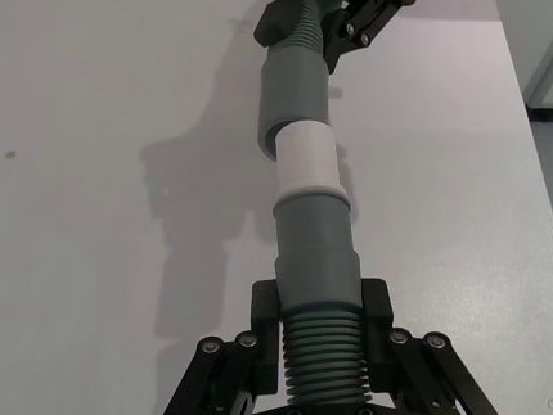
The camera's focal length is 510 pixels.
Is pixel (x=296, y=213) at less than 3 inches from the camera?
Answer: No
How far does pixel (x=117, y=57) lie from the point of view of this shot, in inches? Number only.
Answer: 13
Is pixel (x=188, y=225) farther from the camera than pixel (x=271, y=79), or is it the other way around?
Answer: pixel (x=188, y=225)
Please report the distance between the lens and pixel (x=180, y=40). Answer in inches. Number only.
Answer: 14
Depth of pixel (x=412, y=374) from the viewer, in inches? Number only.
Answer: 5
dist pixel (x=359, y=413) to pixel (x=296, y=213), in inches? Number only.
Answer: 3
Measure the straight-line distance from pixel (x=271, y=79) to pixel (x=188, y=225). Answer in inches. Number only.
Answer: 4
